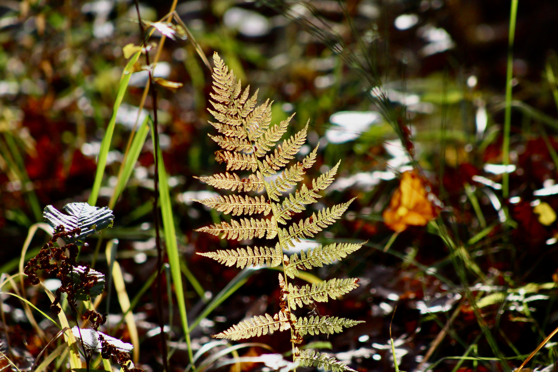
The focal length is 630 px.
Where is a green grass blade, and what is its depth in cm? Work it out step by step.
Pixel: (173, 247)
Opposite edges: (151, 127), (189, 360)
Size in pixels = √((189 - 151)² + (360 - 127)²) = 236 px
Actual size ≈ 19.9 cm
Depth = focal length × actual size / size in pixels = 630 × 19.9 / 236 = 53.1 cm
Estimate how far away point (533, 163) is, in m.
0.773
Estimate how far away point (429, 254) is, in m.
0.764
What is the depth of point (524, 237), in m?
0.680
